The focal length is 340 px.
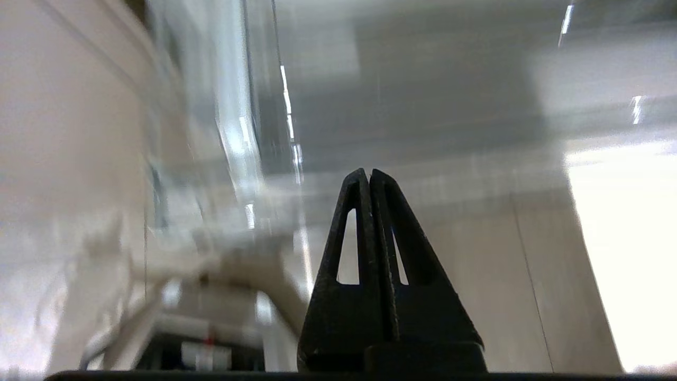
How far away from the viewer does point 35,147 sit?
21.00 inches

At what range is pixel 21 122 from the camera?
465mm

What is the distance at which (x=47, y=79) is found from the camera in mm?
391
